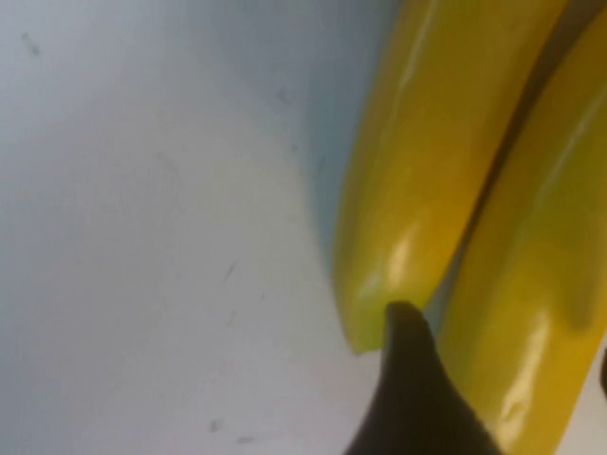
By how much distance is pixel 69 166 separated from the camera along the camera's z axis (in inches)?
7.18

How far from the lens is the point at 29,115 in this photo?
0.18 metres

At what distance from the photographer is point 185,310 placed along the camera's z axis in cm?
18.4

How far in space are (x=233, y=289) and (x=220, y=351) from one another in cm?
2.1

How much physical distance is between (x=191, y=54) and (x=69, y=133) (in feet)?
0.15

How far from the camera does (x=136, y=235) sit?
18.3cm

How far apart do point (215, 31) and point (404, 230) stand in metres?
0.08

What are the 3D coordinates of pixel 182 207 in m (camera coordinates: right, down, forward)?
(-0.035, -0.008, 0.179)

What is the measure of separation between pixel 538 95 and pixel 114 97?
4.85 inches

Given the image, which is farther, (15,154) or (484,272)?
(15,154)

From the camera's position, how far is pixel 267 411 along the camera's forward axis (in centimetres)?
18.6

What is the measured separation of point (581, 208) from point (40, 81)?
0.16 metres

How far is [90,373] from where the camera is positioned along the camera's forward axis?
193 mm

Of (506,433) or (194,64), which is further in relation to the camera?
(194,64)

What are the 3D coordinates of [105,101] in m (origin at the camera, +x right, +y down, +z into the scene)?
(-0.058, -0.041, 0.177)

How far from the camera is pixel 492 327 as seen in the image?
0.469 ft

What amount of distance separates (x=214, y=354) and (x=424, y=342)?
0.339ft

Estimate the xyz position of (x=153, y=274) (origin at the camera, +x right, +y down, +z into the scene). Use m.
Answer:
(-0.046, 0.013, 0.184)

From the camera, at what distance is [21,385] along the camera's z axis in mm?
199

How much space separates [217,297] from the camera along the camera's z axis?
0.18 meters
